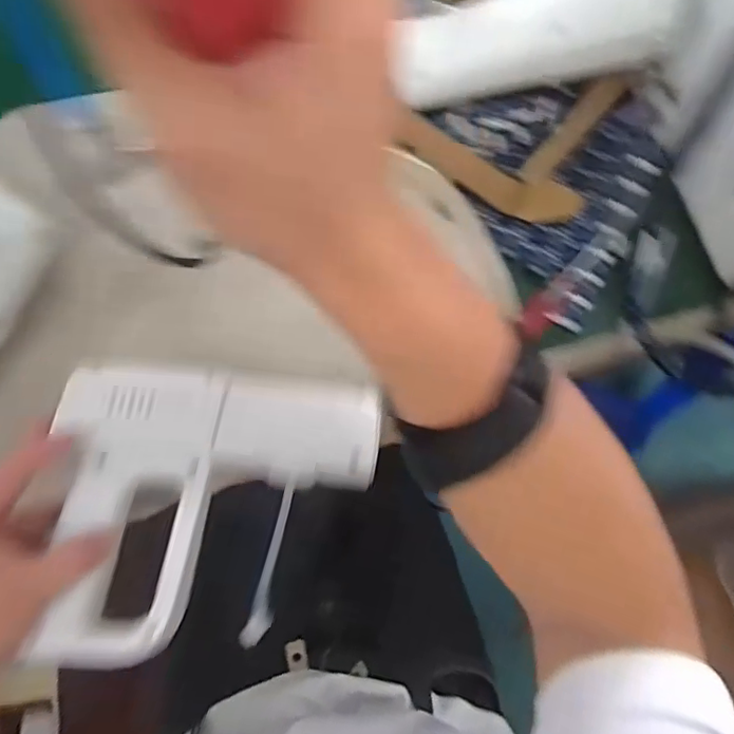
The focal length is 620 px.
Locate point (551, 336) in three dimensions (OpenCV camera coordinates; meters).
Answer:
(0.152, -0.025, 0.501)

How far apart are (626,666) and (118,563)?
12.47 inches

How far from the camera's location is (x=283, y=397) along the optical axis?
440mm

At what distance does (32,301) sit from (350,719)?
417 mm

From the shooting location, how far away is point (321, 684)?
51.5 cm

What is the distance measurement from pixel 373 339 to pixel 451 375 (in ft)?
0.11

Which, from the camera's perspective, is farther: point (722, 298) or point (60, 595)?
point (722, 298)

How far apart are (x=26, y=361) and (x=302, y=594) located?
0.32 m

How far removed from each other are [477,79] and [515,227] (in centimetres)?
12.3

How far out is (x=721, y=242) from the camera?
0.49 meters

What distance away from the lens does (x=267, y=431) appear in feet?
1.41

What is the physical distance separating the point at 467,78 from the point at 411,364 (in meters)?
0.32

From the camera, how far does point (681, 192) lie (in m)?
0.49

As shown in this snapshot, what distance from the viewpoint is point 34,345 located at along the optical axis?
50.6cm

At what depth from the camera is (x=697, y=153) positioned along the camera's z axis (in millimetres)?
470

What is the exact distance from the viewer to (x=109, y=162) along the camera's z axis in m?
0.19

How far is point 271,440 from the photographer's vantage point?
0.43 metres

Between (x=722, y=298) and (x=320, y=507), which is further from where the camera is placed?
(x=320, y=507)

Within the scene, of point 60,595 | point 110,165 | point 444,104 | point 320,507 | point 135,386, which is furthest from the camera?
point 320,507

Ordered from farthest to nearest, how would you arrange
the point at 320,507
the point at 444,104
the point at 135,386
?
1. the point at 320,507
2. the point at 444,104
3. the point at 135,386

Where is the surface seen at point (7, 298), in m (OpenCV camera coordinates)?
(-0.278, -0.053, 0.485)

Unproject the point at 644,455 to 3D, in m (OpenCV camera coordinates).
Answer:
(0.518, 0.165, 1.133)

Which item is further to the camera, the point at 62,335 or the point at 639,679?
the point at 62,335
